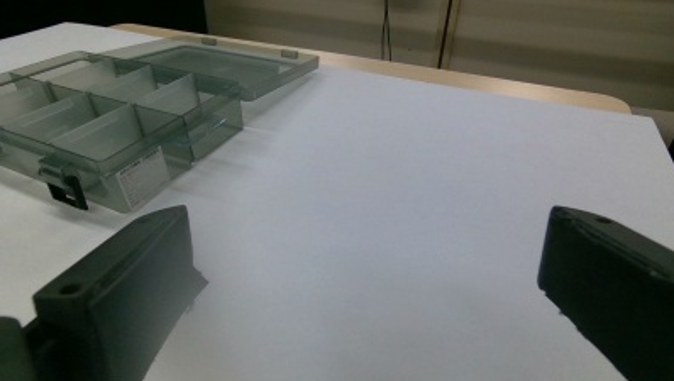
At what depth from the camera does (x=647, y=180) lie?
0.849ft

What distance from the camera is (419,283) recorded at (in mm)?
189

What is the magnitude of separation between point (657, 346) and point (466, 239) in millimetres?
150

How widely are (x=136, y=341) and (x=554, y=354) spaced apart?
167mm

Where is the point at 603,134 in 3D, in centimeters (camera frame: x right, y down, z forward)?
(22.3, -4.7, 30.9)

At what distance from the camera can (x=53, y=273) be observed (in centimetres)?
19.2

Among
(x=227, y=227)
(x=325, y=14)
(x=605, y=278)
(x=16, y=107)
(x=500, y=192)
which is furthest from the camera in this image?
(x=325, y=14)

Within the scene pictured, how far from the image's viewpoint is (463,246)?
0.210 m

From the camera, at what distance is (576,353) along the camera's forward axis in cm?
16.0

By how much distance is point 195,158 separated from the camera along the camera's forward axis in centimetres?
26.8

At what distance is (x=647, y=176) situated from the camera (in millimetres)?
262

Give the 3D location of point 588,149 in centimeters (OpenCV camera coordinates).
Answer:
(19.8, -3.2, 29.0)

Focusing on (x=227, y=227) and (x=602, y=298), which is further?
(x=227, y=227)

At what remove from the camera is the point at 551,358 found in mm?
158

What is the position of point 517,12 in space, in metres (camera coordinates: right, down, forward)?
(0.634, -0.626, 1.300)

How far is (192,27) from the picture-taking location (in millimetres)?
1312

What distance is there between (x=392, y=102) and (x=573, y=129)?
0.158 m

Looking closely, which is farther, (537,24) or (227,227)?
(537,24)

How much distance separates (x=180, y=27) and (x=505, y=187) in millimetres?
1323

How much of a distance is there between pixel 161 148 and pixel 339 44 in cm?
145.0

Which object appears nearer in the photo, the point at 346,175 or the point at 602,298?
the point at 602,298

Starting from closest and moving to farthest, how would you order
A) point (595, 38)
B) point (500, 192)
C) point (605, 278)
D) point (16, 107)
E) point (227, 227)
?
point (605, 278)
point (227, 227)
point (500, 192)
point (16, 107)
point (595, 38)

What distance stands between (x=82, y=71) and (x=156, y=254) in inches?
12.88
